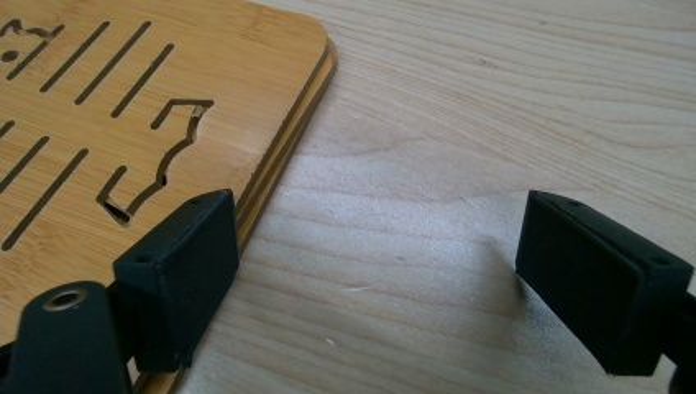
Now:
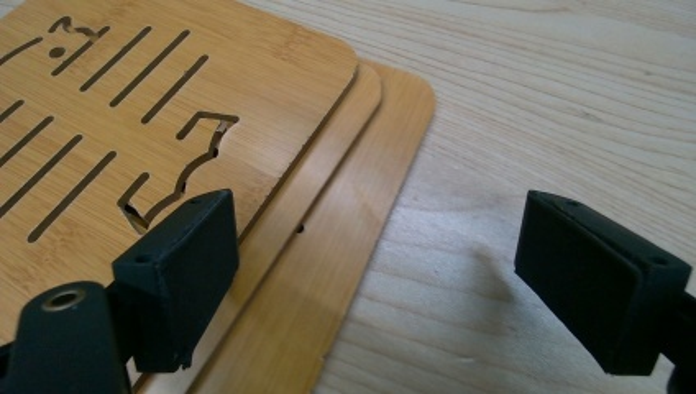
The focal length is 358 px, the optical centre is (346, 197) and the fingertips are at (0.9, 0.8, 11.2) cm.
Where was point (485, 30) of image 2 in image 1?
out of view
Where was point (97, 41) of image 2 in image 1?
[53, 41]
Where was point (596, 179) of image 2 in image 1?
[489, 119]
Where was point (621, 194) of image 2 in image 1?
[511, 131]
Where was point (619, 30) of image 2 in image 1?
out of view
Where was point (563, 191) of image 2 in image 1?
[457, 131]
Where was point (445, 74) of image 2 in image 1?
[351, 33]
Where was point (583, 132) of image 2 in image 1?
[479, 78]
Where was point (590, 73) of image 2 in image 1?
[489, 24]
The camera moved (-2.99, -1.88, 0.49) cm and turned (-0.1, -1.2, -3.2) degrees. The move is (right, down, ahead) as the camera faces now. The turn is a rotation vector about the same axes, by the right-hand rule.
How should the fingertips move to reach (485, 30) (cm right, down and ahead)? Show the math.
Match in image 1: out of view, so can't triangulate
Depth ≈ 14.9 cm
Right of the camera ≈ 5.8 cm
Down from the camera ≈ -7.1 cm
From the fingertips = (right, down, depth) − fingertips = (5.8, -7.1, 14.9) − (0.9, 0.8, 11.2) = (4.9, -7.9, 3.7) cm
Between the fingers? no
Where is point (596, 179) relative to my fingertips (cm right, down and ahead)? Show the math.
Match in image 1: (489, 119)
Lens distortion: small
With the camera's turn undone = (489, 119) rotated by (0.1, 1.2, 3.2) degrees = (502, 126)
Shift in x = 502 − 596 = -94 px
Pixels from centre = 502 − 346 = 156 px
Depth = (focal length × move right − pixels from centre × move ahead) ÷ shift = (358 × (-2.99) − 156 × 0.49) ÷ (-94) = (-1070.42 − 76.44) ÷ (-94) = -1146.86 ÷ (-94) = 12.2 cm
Right of the camera = (x − centre x) × depth ÷ focal length = (596 − 346) × 12.2 ÷ 358 = 8.5 cm
Down from the camera = (y − centre y) × depth ÷ focal length = (179 − 197) × 12.2 ÷ 358 = -0.6 cm
From the fingertips = (right, down, depth) − fingertips = (8.5, -0.6, 12.2) − (0.9, 0.8, 11.2) = (7.6, -1.4, 1.0) cm
Between the fingers? no
